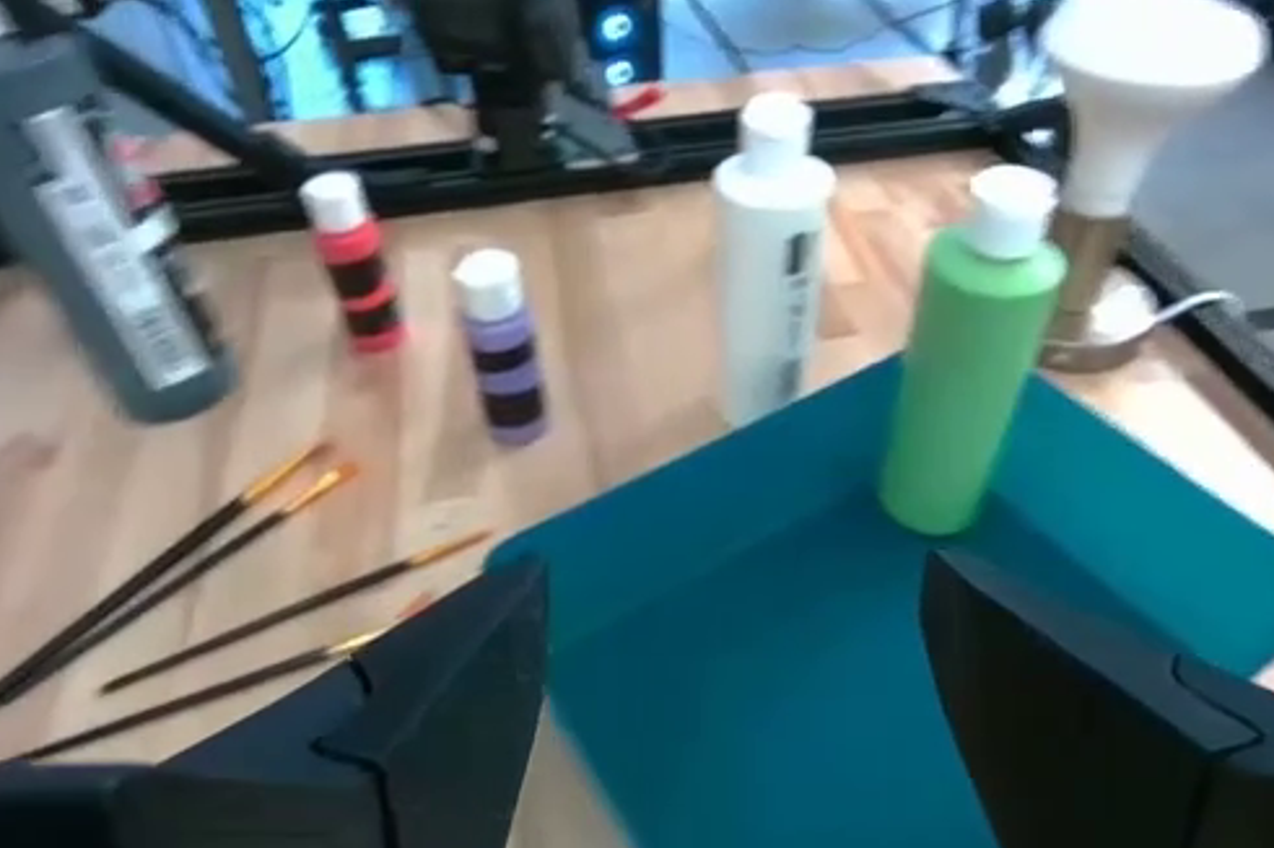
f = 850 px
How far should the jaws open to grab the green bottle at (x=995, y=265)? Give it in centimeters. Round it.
5 centimeters
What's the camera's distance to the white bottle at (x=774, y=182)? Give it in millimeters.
349 millimeters
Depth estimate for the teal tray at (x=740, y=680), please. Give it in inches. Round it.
13 inches
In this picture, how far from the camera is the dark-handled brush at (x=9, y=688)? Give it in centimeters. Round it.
34 centimeters
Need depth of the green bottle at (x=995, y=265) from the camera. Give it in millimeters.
300 millimeters
